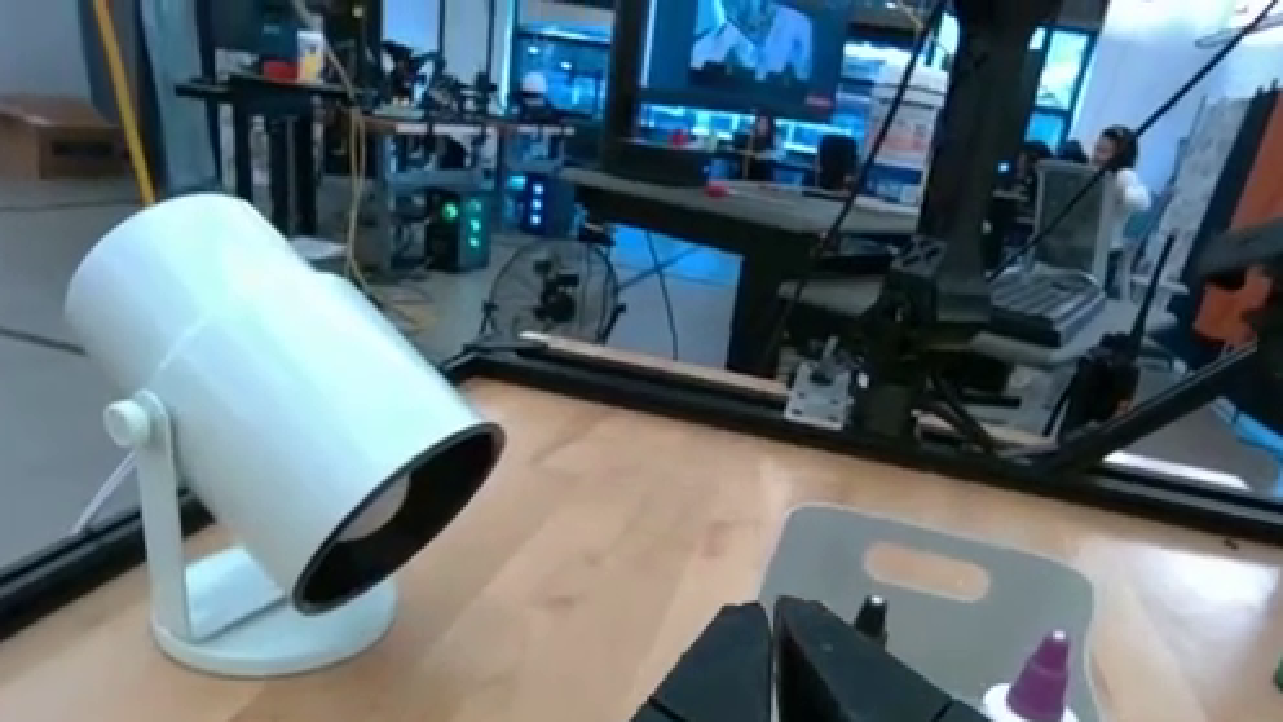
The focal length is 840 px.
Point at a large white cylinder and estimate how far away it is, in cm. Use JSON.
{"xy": [334, 443], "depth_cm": 30.8}
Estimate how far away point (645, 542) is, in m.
0.518
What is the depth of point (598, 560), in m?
0.490
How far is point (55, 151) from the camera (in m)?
4.864
